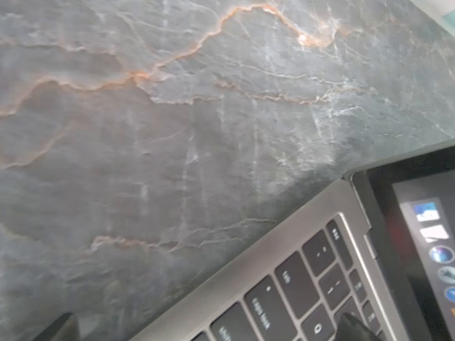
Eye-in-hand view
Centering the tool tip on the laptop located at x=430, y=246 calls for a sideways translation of 0.110 meters to the right.
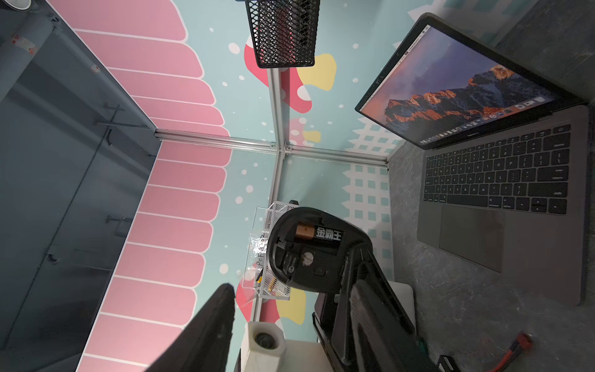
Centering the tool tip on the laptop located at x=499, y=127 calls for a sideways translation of 0.338 meters to the right.
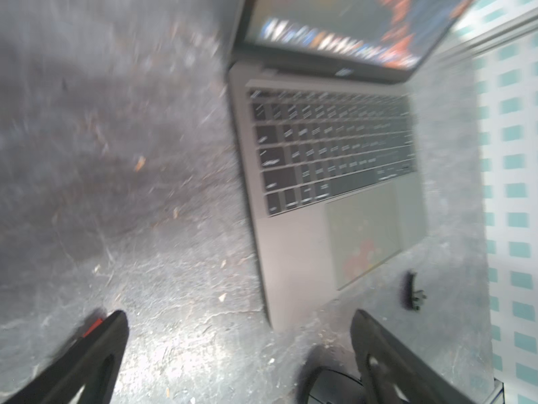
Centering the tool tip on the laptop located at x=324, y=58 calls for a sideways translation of 0.088 meters to the right.
